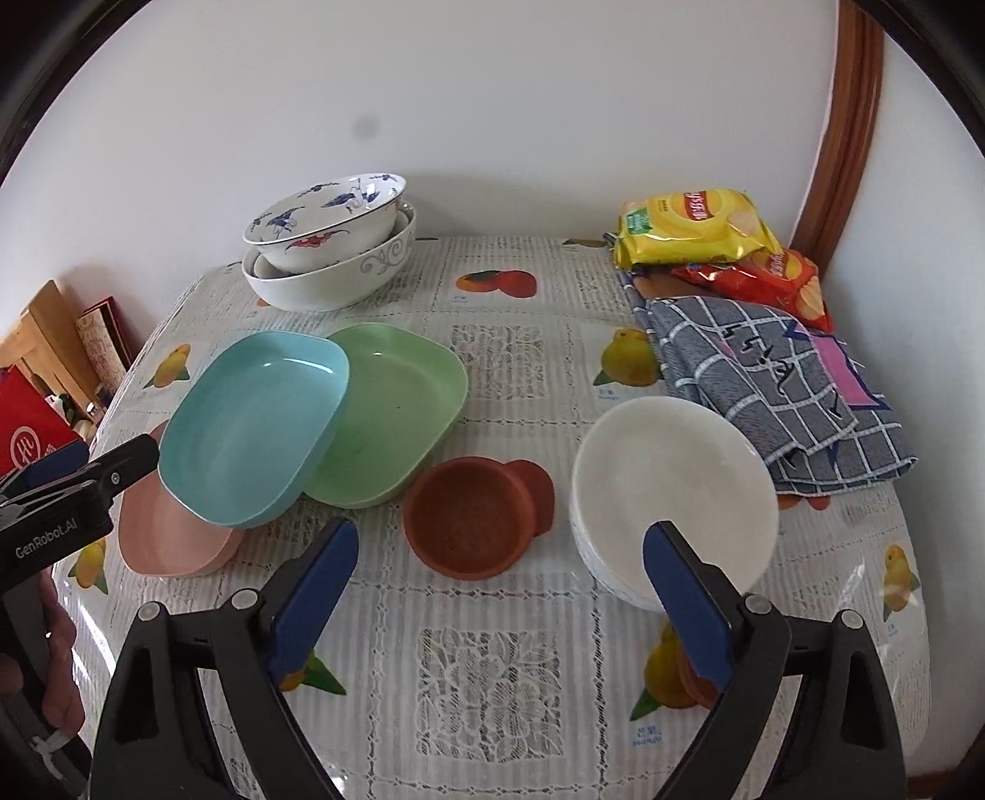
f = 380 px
In standard image coordinates, is the x value of the blue square plate near (254, 426) less than half the image width?
Answer: Yes.
Would you be wrong to say the small white bowl near (333, 287) is in neither the centre nor the right of the picture?
Answer: No.
Is a small rightward camera yaw a good way to centre the blue square plate near (254, 426)?
Answer: No.
